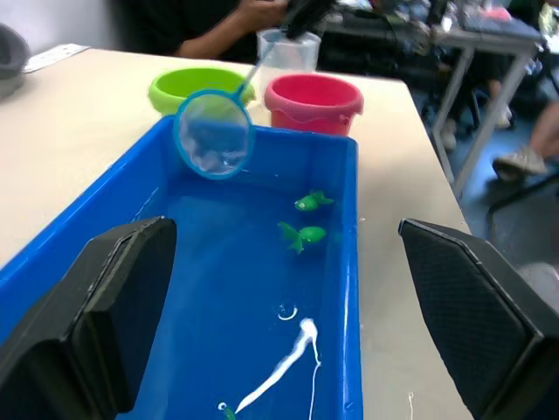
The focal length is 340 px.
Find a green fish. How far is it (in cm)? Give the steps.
Pixel: (311, 234)
Opposite edges: (298, 253), (301, 229)
Span in pixels = sqrt((301 - 298)^2 + (253 - 229)^2) = 24 px
Real span: about 2.1 cm
Distance = focal length * real span / span in pixels = 340 * 2.1 / 24 = 29.8 cm
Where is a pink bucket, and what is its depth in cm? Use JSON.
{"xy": [301, 94], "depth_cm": 42.5}
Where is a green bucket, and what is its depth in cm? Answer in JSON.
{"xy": [173, 87], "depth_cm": 41.9}
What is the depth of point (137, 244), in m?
0.069
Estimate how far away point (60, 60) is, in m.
0.696
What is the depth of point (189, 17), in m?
0.897
